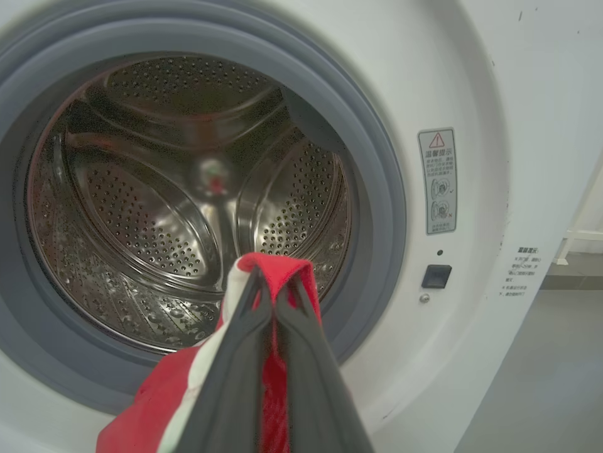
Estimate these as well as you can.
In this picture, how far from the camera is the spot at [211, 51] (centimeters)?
About 16.0 centimeters
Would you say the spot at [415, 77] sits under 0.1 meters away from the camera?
No
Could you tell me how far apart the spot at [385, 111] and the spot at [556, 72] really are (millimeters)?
About 97 millimeters
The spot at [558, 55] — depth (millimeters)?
About 175 millimeters
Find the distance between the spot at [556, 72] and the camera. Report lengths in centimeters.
About 17.8 centimeters
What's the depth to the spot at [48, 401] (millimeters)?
About 219 millimeters
